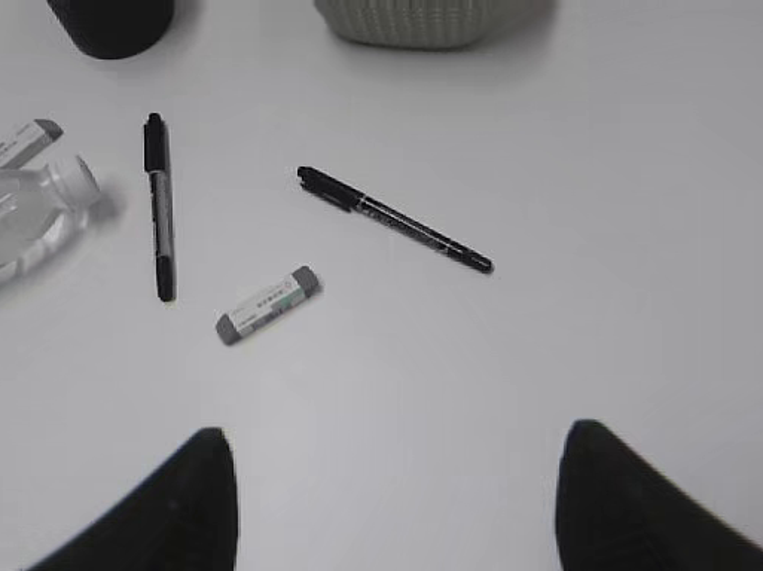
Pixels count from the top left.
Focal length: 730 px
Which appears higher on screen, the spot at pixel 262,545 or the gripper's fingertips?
In the shot, the gripper's fingertips appear higher than the spot at pixel 262,545.

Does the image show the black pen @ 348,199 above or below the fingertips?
The black pen @ 348,199 appears above the fingertips in the image.

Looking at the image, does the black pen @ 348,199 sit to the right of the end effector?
No

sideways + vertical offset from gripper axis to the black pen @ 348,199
Go 1.0 in to the left and 1.6 in down.

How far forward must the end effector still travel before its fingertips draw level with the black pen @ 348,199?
13.5 in from the fingertips.

